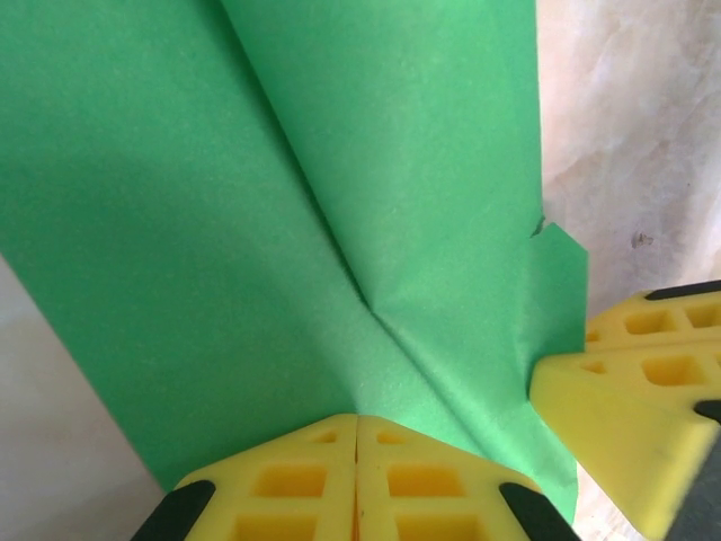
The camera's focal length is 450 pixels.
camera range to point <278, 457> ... 0.07 m
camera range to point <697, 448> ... 0.07 m
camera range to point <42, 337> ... 0.06 m
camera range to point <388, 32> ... 0.07 m
